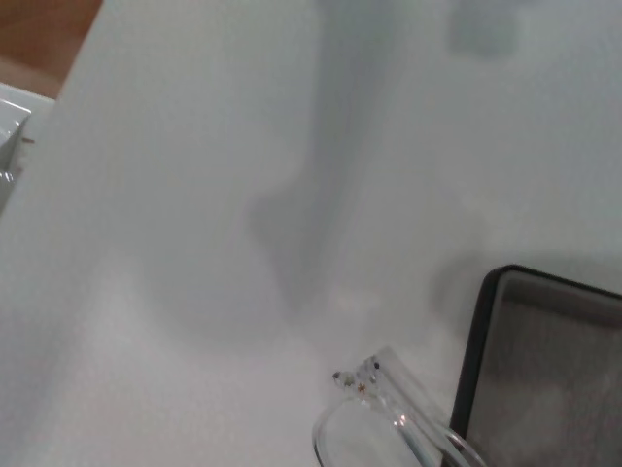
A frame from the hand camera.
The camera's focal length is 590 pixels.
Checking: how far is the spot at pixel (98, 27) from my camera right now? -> 9.8 inches.
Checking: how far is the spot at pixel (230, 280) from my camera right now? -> 9.6 inches.
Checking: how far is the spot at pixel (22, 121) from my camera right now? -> 24.2 inches.
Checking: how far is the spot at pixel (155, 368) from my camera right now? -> 9.3 inches.
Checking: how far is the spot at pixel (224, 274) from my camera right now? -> 9.6 inches.
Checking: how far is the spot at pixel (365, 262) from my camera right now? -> 9.9 inches.
